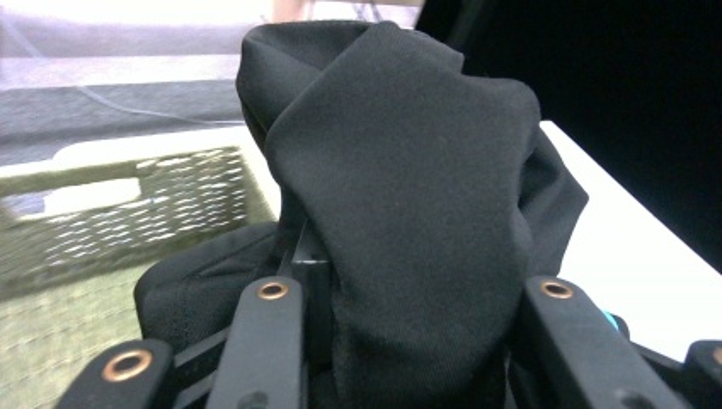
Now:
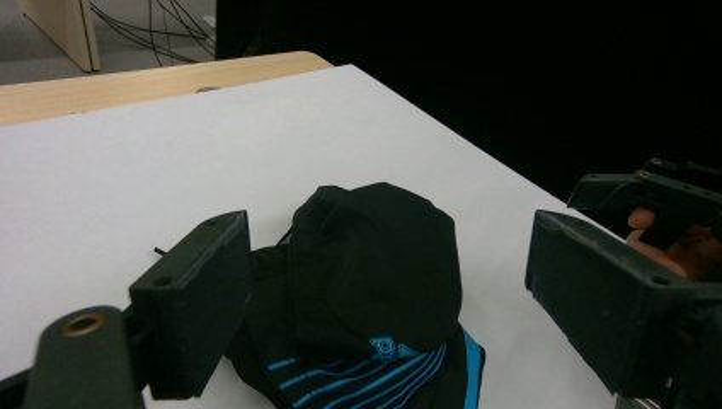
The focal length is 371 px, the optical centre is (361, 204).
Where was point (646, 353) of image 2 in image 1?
on the gripper
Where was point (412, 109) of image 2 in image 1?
[596, 172]
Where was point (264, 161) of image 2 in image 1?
hidden
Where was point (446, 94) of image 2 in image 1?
[621, 147]
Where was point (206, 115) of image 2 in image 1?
hidden
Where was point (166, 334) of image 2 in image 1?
on the gripper
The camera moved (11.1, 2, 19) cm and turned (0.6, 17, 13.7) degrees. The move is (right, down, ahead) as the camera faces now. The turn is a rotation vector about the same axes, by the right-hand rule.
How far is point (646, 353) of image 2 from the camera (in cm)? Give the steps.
Match in image 1: it moves with the camera, so can't triangulate
Estimated depth: about 6.2 cm
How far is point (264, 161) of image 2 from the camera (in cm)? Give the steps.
Match in image 1: hidden, so can't triangulate
Estimated depth: about 38.0 cm
